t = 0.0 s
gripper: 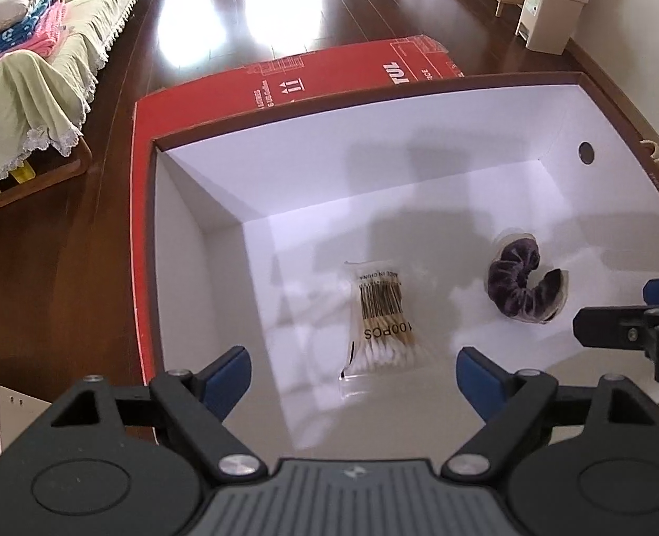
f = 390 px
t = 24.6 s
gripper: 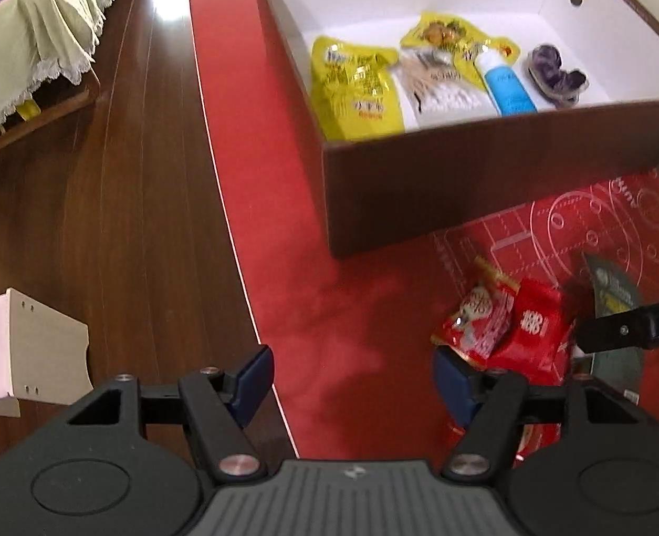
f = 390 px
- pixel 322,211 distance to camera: 264 mm
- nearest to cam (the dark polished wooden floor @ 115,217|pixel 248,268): pixel 248,268
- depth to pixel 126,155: 1098 mm
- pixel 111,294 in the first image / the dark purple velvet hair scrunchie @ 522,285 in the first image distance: 1089 mm
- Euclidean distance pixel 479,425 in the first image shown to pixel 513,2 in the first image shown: 2272 mm
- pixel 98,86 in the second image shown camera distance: 1175 mm
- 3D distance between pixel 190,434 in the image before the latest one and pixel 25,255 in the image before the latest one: 1475 mm
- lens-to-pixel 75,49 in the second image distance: 912 mm
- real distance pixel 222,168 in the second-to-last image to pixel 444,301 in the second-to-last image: 191 mm
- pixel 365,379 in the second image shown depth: 233 mm
